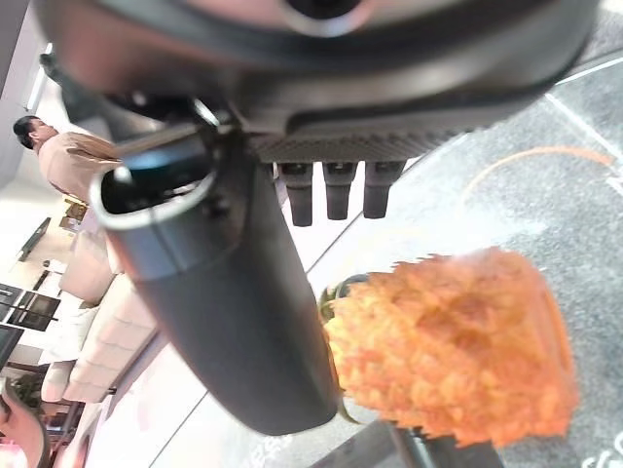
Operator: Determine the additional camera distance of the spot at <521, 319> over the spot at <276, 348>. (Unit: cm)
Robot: 3.8 cm.
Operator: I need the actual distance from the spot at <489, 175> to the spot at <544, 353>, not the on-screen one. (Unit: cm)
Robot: 15.9 cm.
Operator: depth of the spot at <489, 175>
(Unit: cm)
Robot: 21.9 cm.
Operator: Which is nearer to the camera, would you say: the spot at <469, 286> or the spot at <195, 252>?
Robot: The spot at <195, 252>.
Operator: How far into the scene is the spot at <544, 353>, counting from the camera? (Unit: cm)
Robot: 9.9 cm.
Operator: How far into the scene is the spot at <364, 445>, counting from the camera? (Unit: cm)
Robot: 15.1 cm.
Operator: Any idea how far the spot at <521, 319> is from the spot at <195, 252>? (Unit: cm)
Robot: 10.8 cm.
